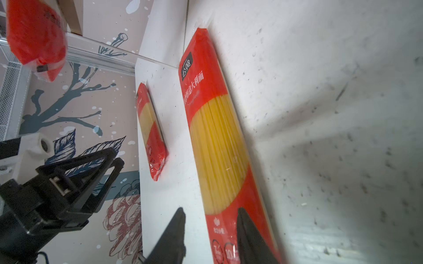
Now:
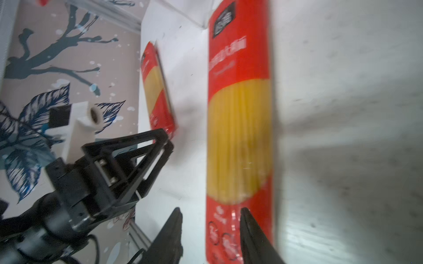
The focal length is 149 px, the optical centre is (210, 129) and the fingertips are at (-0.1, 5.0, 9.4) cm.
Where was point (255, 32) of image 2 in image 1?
[208, 68]
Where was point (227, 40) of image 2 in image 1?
[191, 77]
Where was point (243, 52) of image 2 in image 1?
[203, 82]
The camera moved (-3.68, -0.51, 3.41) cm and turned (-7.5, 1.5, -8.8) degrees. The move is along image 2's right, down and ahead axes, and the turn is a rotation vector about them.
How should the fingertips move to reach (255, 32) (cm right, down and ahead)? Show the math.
Same point in image 1: (208, 68)
Lens distortion: small
With the camera's turn undone = (208, 68) rotated by (7.5, -1.5, 8.8) degrees = (215, 44)
Shift in x = 215 - 255 = -40 px
Pixels from centre = 215 - 210 = 5 px
Depth = (focal length · move right - pixels from centre · move ahead) / shift = (149 · (-3.68) - 5 · 3.41) / (-40) = (-548.32 - 17.05) / (-40) = -565.37 / (-40) = 14.1 cm
Right of the camera ≈ 4.2 cm
Down from the camera ≈ -8.7 cm
From the fingertips = (right, down, depth) - fingertips = (4.2, -8.7, 14.1) - (-0.1, 5.0, 9.4) = (4.3, -13.7, 4.7) cm
Would closing now pinch that exact spot? no
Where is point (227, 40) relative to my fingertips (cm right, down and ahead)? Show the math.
Same point in image 1: (191, 77)
Lens distortion: small
With the camera's turn undone = (191, 77) rotated by (7.5, -1.5, 8.8) degrees = (196, 51)
Shift in x = 196 - 227 = -31 px
Pixels from centre = 196 - 210 = -14 px
Depth = (focal length · move right - pixels from centre · move ahead) / shift = (149 · (-3.68) - (-14) · 3.41) / (-31) = (-548.32 - (-47.74)) / (-31) = -500.58 / (-31) = 16.1 cm
Right of the camera ≈ 1.8 cm
Down from the camera ≈ -9.1 cm
From the fingertips = (right, down, depth) - fingertips = (1.8, -9.1, 16.1) - (-0.1, 5.0, 9.4) = (1.9, -14.1, 6.7) cm
Would closing now pinch that exact spot? no
